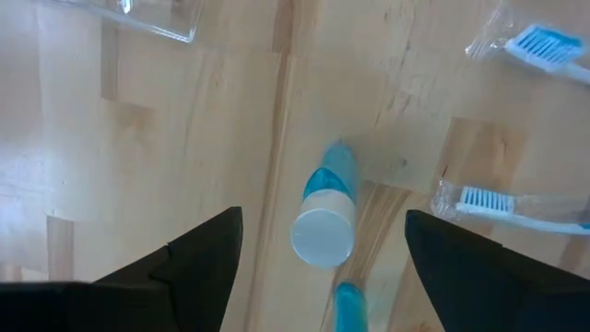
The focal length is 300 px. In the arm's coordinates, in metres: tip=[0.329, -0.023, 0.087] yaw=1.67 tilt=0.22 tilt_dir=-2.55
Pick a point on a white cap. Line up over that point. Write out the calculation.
White cap: pixel (324, 226)
Where the gripper would land: (325, 221)
Offset right in the picture ≈ 0.000 m
Offset up in the picture ≈ 0.000 m
Picture right, in the arm's axes = (cos(yaw), sin(yaw)) = (cos(1.67), sin(1.67)) = (-0.099, 0.995)
Picture up, in the arm's axes = (-sin(yaw), cos(yaw)) = (-0.995, -0.099)
Move = offset right × picture right + offset up × picture up = 0.000 × (-0.099, 0.995) + 0.000 × (-0.995, -0.099) = (0.000, 0.000) m
New position = tip + move = (0.329, -0.023) + (0.000, 0.000) = (0.329, -0.023) m
Distance to move = √(0.000² + 0.000²) = 0.000 m
Lined up before moving (within 0.02 m)? 0.000 < 0.02, so yes
